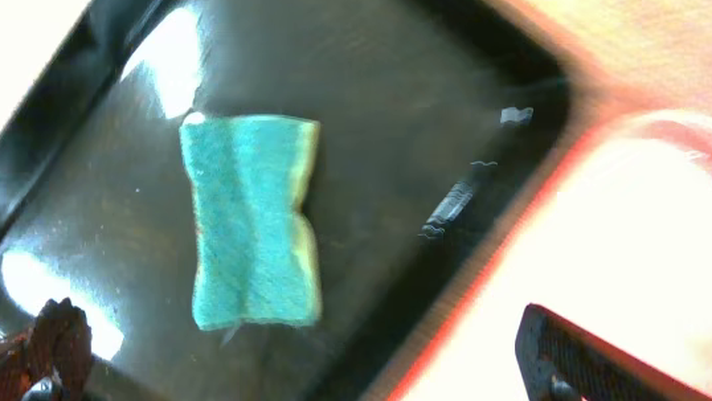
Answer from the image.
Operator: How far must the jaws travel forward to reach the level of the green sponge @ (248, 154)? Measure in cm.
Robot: The gripper's remaining advance to be level with the green sponge @ (248, 154) is 10.9 cm.
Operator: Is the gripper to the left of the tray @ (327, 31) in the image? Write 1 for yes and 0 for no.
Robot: 1
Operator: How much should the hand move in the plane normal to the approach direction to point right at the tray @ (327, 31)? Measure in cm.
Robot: The in-plane displacement from the gripper axis to the tray @ (327, 31) amounts to 1.1 cm to the right and 4.6 cm up.
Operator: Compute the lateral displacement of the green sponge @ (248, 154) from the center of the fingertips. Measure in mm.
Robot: To be in line with the green sponge @ (248, 154), the fingertips should slide 25 mm to the left.
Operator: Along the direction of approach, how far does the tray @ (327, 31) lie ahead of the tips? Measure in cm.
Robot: In the pointing direction, the distance still to close between the jaws and the tray @ (327, 31) is 13.8 cm.
